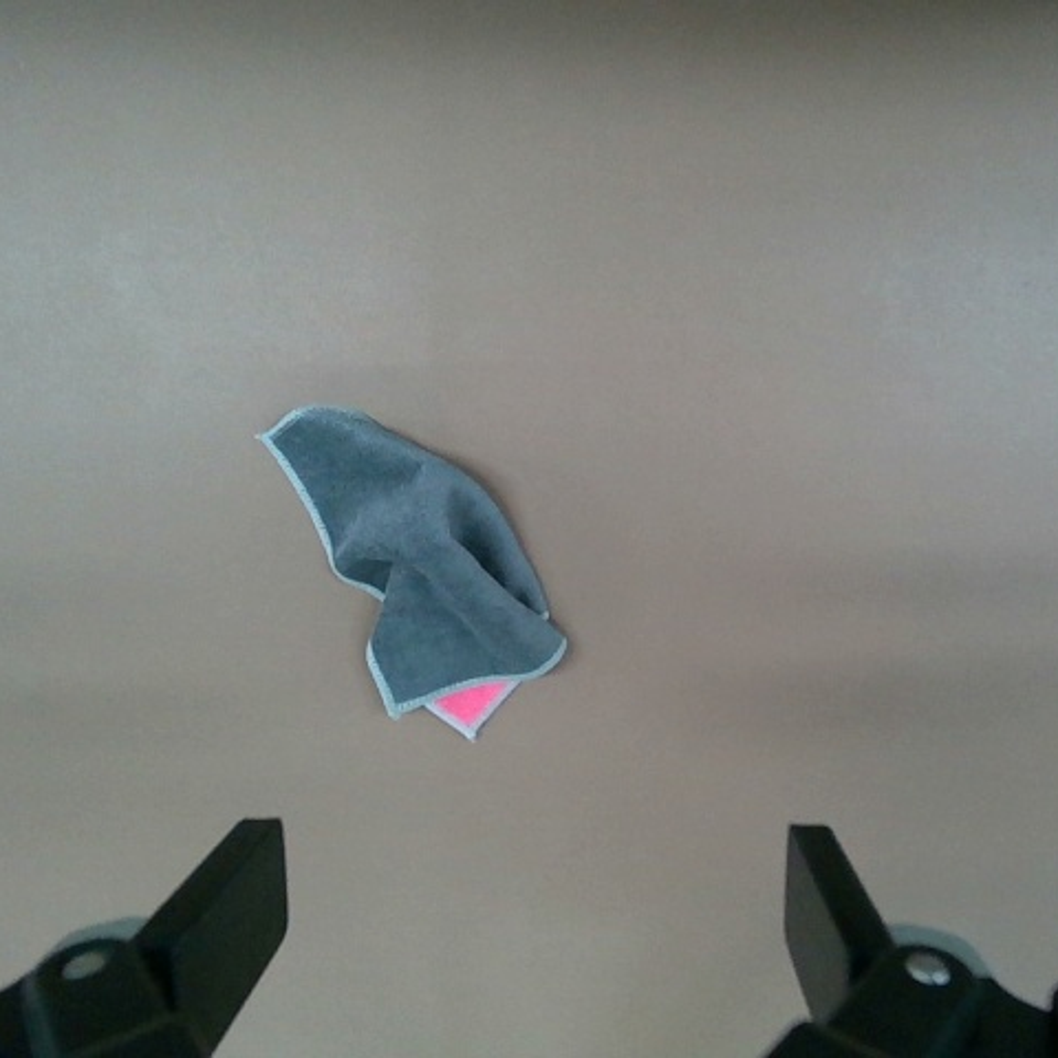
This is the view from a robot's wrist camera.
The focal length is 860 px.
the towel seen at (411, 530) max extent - 22.2 cm
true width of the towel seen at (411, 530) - 10.9 cm
